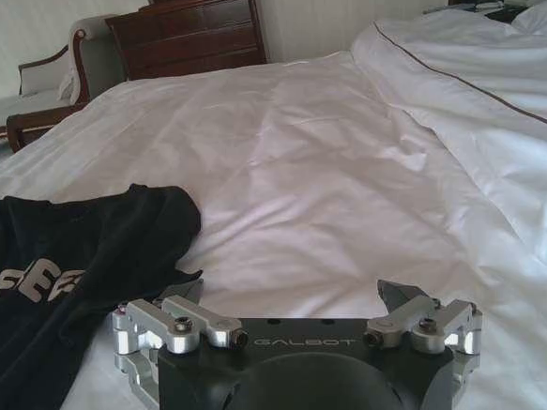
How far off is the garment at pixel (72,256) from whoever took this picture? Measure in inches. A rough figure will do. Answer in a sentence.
The garment at pixel (72,256) has a depth from the camera of 21 in.
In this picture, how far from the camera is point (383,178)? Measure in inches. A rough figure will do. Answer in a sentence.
The z-distance from the camera to point (383,178) is 23 in.
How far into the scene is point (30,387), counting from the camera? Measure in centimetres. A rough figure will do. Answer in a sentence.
Point (30,387) appears at a camera distance of 34 cm.
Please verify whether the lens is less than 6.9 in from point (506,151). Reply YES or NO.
NO
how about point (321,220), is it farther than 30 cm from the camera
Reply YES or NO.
YES
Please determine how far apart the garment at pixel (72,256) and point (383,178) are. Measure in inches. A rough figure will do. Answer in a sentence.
Measured in 3D, the distance from the garment at pixel (72,256) to point (383,178) is 19 in.
